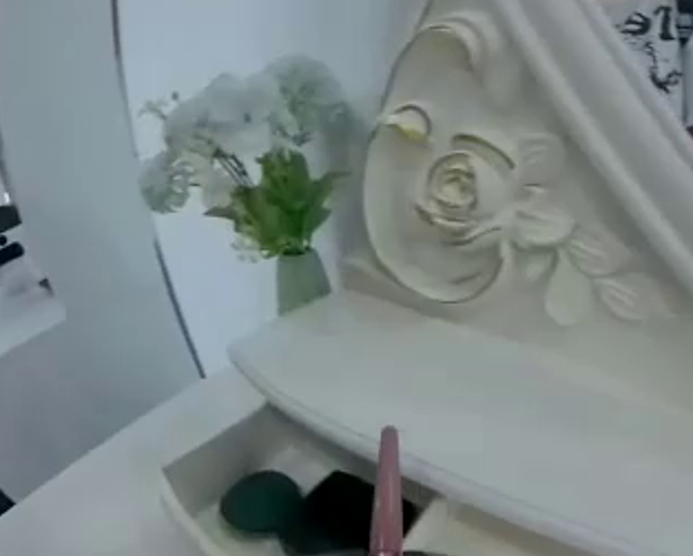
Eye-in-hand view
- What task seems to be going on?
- Something is being put into or taken out of the open drawer of a white dressing table.
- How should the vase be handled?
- Grip it gently and keep it upright.
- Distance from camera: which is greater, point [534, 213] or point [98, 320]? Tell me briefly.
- point [98, 320]
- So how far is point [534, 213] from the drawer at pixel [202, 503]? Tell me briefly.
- 28.3 centimetres or so.
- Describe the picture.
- A white vanity with a carved rose decoration has an open drawer holding dark items, with a pink stick-like object in front and a vase of white flowers behind.
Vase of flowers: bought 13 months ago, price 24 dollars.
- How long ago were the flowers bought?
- The vase of flowers was bought 13 months ago.
